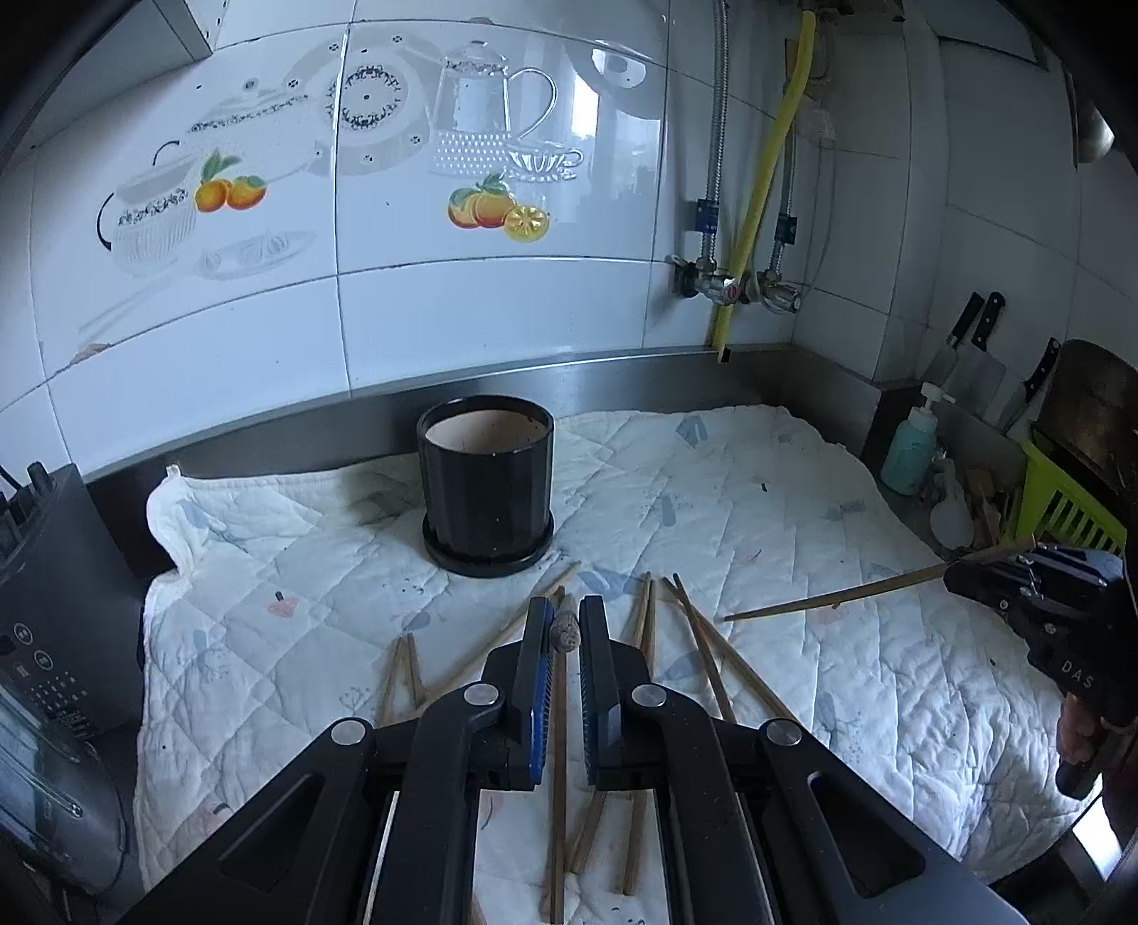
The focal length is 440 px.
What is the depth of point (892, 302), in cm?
45.8
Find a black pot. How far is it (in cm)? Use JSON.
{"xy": [484, 505], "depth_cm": 30.9}
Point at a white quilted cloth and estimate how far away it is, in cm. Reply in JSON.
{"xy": [922, 691], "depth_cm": 23.6}
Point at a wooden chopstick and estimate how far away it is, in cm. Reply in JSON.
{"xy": [816, 602], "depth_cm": 32.2}
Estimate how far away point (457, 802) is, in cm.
5.3
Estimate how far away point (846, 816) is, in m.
0.045
